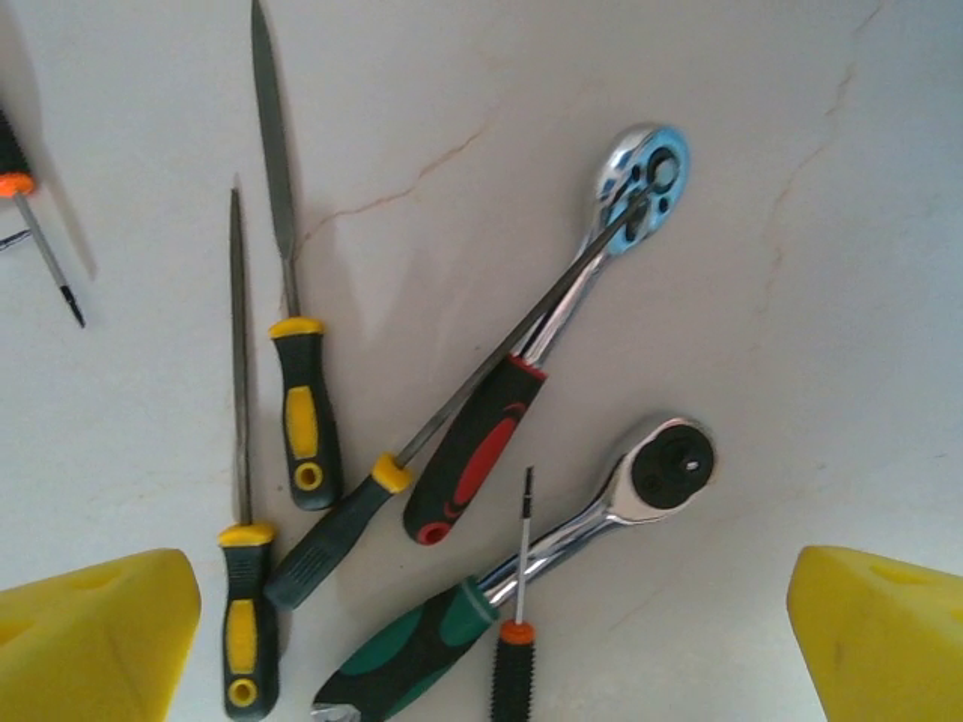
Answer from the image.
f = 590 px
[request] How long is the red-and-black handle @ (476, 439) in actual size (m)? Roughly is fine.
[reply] Looks like 0.06 m.
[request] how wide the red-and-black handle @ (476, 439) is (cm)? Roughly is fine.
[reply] It's about 2 cm across.
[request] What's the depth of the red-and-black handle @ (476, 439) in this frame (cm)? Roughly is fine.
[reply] The red-and-black handle @ (476, 439) sits about 18 cm away.
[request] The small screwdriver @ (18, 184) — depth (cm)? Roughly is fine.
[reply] 19 cm or so.
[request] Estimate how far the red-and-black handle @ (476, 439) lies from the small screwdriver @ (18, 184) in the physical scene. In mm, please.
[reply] They're about 173 mm apart.
